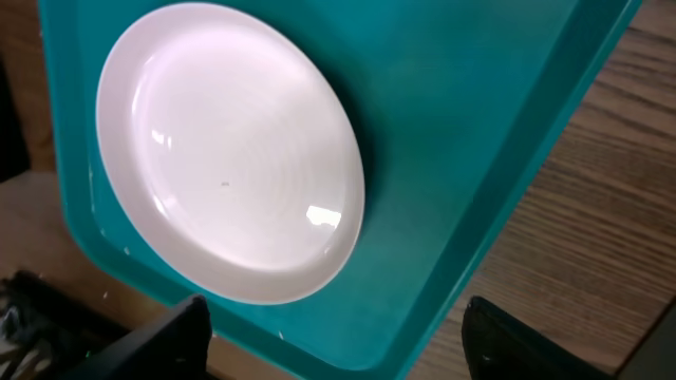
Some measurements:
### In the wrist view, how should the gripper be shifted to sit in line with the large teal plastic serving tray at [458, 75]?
5.8 centimetres to the right, 5.3 centimetres up

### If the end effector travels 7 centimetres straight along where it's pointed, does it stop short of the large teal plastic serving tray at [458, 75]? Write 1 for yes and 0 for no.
1

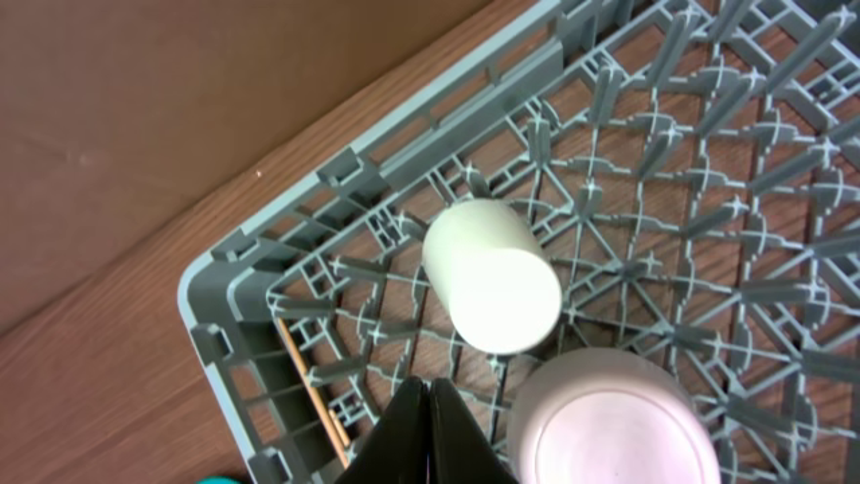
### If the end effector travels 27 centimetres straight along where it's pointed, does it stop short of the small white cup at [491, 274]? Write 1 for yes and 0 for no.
0

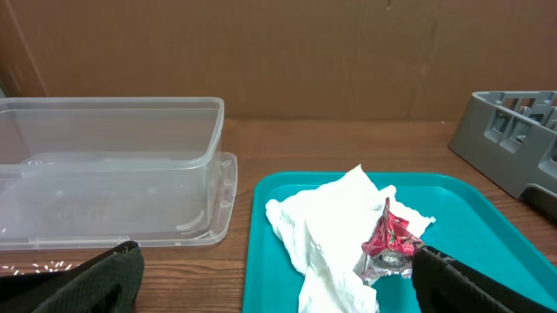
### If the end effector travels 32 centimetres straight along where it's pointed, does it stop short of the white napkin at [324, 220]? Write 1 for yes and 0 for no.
0

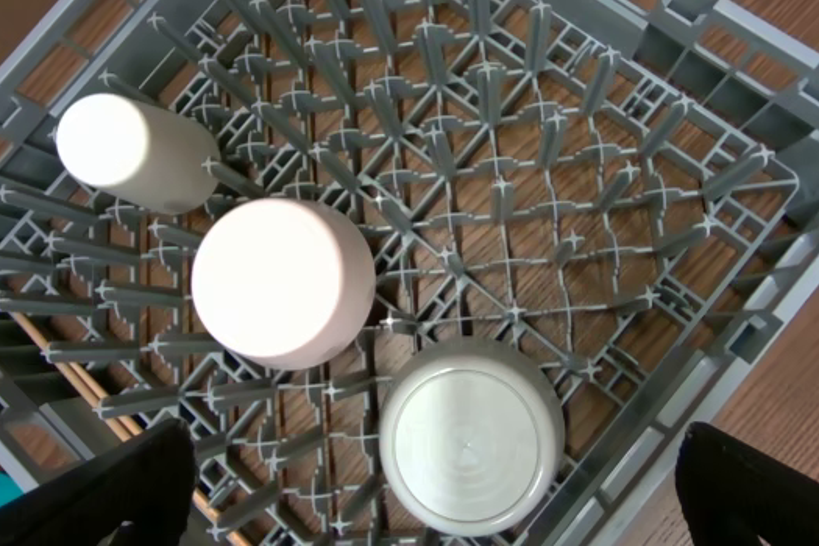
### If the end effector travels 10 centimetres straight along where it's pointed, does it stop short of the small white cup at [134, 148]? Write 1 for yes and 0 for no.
1

